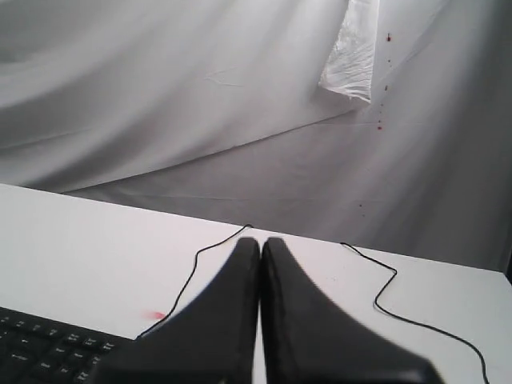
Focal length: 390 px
How far forward is the keyboard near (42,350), measured from the fingertips along where the gripper points? A rough figure will do. About 20 cm
Before grasping the keyboard, should you move the gripper right? No
